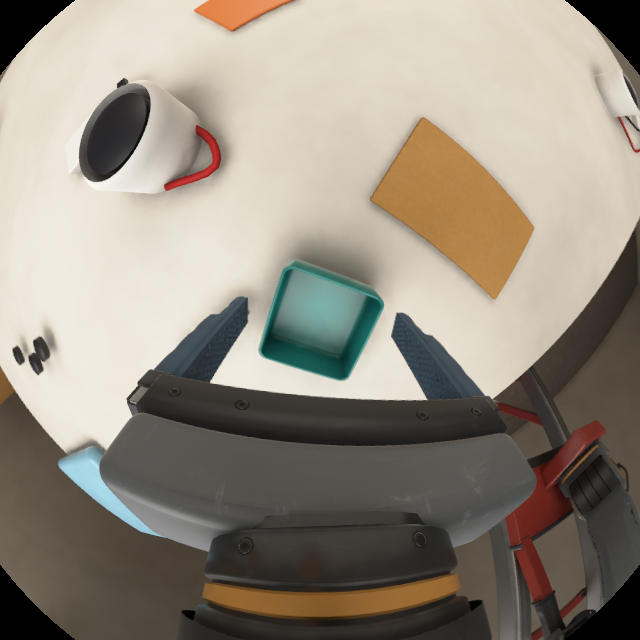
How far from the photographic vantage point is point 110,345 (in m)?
0.303

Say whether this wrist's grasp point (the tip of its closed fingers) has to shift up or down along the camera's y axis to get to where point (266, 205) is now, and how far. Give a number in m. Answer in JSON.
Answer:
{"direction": "up", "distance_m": 0.121}

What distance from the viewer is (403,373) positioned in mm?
323

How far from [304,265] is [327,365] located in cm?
11.9

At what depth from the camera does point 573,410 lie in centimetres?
117.5

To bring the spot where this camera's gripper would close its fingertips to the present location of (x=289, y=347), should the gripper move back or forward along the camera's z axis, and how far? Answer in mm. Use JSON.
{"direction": "forward", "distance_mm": 79}

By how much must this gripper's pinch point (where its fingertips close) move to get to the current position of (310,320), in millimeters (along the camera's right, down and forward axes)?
(-13, 3, 79)

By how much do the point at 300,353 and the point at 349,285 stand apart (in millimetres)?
106

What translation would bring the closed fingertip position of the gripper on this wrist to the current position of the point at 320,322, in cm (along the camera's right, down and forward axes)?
(-0.1, 0.5, 8.0)

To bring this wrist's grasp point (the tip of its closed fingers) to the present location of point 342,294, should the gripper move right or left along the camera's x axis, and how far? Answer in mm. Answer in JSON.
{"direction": "right", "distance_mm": 24}

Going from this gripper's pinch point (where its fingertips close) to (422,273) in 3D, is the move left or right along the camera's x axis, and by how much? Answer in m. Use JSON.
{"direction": "right", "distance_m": 0.121}

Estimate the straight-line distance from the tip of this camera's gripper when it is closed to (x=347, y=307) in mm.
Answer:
80

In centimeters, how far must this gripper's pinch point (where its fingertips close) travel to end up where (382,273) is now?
10.6

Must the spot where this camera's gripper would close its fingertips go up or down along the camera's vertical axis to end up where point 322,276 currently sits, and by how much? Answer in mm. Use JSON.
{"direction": "up", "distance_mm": 37}

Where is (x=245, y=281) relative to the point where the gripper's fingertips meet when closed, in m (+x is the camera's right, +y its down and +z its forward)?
(-0.088, -0.042, 0.062)

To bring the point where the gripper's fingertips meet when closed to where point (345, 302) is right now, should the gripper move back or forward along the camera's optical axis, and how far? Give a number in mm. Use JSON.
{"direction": "forward", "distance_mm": 71}

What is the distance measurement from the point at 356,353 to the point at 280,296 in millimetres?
106

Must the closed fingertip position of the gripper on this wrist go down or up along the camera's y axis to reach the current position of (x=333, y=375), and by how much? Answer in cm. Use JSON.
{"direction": "down", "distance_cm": 6.4}

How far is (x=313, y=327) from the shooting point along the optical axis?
29.0cm

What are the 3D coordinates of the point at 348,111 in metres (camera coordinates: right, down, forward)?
(0.031, -0.229, 0.196)
